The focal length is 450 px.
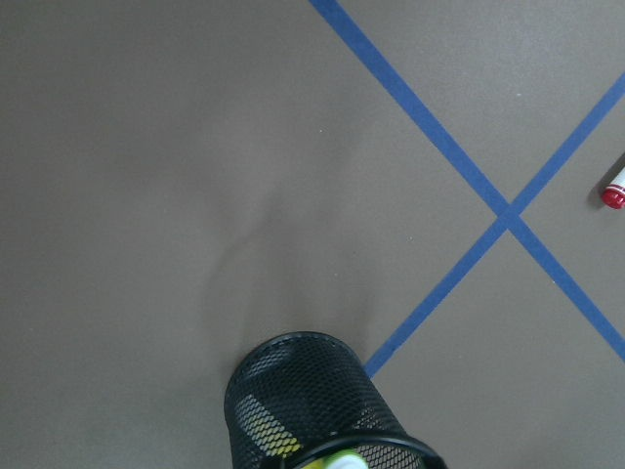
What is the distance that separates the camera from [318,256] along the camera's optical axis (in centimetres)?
24.3

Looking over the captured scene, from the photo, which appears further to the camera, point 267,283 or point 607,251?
point 607,251

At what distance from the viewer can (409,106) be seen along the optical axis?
237mm

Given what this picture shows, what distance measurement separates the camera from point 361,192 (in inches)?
9.50

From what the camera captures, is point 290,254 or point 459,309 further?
point 459,309

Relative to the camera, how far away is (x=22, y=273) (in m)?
0.21

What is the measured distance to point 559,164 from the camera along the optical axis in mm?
268

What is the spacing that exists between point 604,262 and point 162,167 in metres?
0.28

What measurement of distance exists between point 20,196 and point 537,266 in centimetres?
28.4

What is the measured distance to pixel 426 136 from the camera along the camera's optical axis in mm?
243

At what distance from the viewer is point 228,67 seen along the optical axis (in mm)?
212

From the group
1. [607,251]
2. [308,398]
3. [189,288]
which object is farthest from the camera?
[607,251]

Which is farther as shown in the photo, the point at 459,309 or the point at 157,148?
the point at 459,309

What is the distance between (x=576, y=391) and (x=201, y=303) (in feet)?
0.86

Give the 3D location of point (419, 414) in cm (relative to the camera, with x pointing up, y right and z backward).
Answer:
(-11.4, 6.7, -28.2)

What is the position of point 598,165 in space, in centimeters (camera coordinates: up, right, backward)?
(4.1, 17.4, -27.5)

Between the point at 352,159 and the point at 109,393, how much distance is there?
17.4 cm

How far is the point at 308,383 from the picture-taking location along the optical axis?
0.21m

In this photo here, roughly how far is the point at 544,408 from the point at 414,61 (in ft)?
0.81

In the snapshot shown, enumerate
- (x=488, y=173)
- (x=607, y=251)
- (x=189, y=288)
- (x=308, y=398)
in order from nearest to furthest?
(x=308, y=398)
(x=189, y=288)
(x=488, y=173)
(x=607, y=251)

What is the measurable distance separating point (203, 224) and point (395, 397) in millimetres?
156

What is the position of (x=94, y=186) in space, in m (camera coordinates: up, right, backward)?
(0.022, -0.101, -0.209)

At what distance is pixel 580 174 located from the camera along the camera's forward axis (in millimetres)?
273
